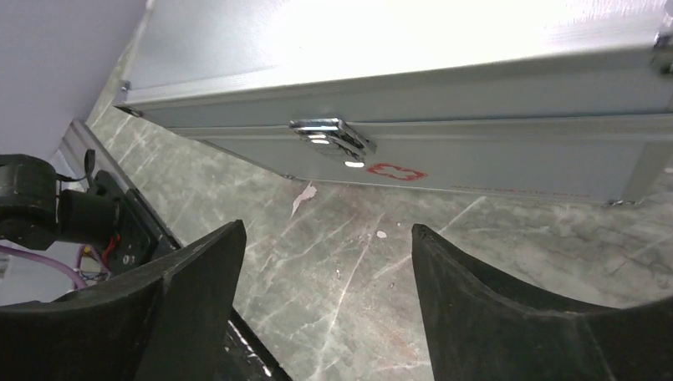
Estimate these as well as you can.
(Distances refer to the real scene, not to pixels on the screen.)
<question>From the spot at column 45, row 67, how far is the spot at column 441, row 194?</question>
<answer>Best guess: 662 millimeters.</answer>
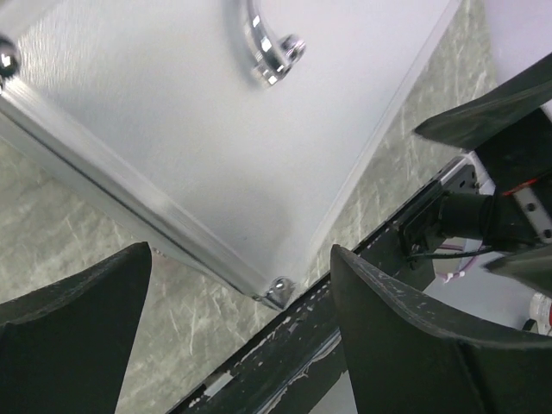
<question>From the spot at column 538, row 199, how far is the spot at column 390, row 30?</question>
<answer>Best guess: 153 millimeters.</answer>
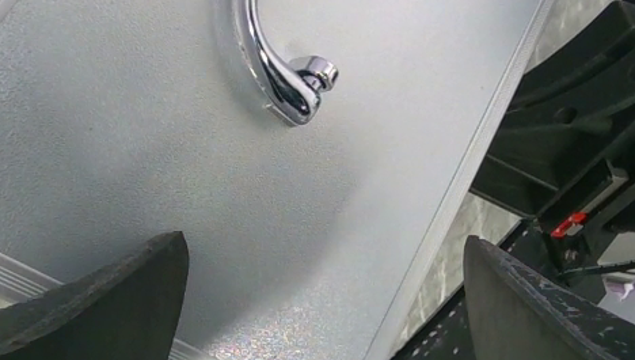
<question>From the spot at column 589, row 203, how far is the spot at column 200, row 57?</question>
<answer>Best guess: 197 millimeters.</answer>
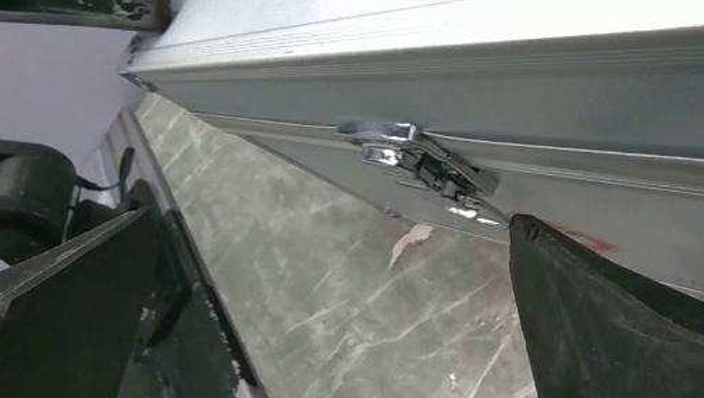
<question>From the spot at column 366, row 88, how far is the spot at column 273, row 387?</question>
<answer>Best guess: 254 millimeters.</answer>
